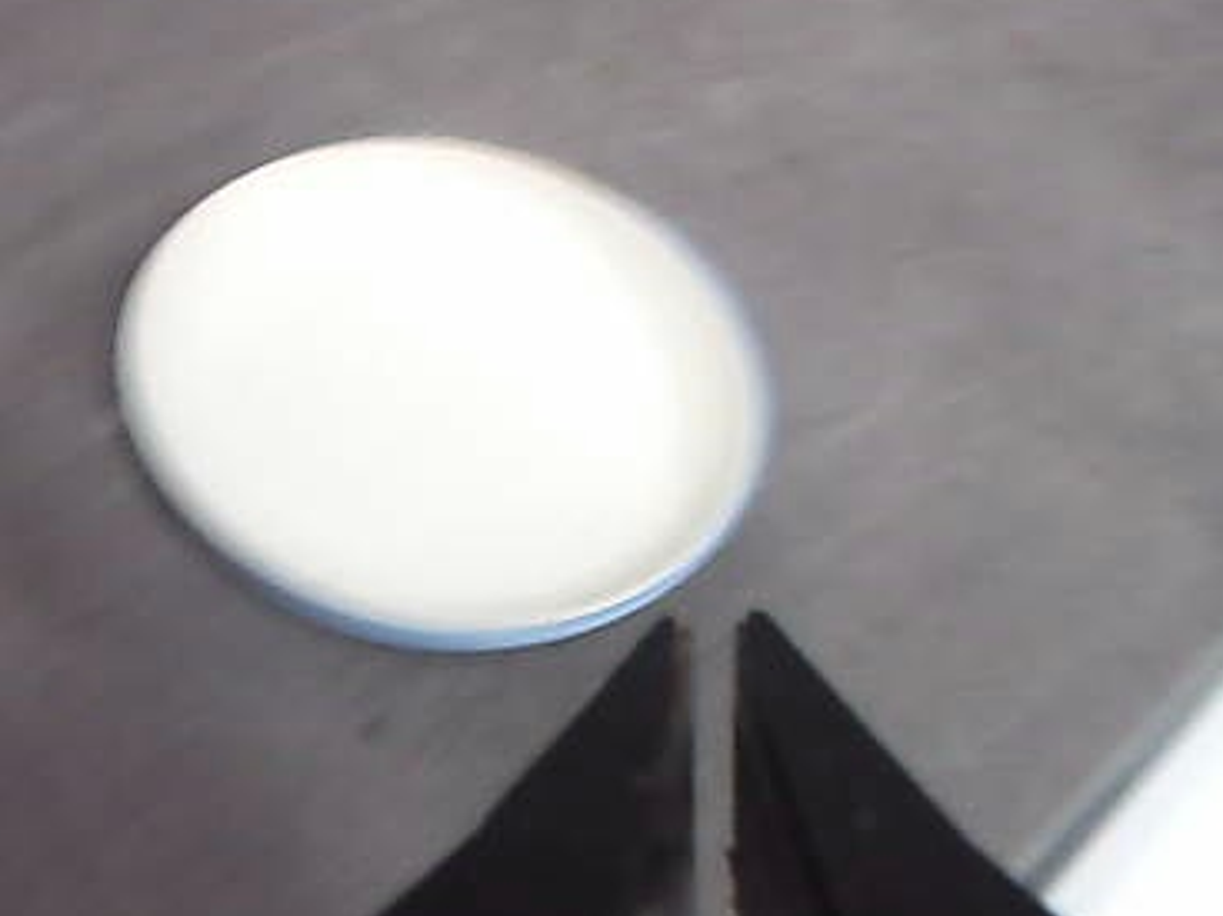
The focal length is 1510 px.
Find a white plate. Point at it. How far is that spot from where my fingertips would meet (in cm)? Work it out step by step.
Where the fingertips would meet: pixel (727, 661), depth ≈ 12.3 cm
White plate: pixel (441, 388), depth ≈ 51.8 cm
Forward = object depth - fingertip depth = 51.8 - 12.3 = 39.5 cm
Right of the fingertips ≈ -9.5 cm
Down from the fingertips ≈ 0.1 cm
Distance = √(forward² + right² + down²) = √(39.5² + (-9.5)² + 0.1²) = 40.6 cm
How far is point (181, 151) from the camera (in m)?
0.570
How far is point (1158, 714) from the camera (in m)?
0.510
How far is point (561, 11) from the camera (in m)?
0.668
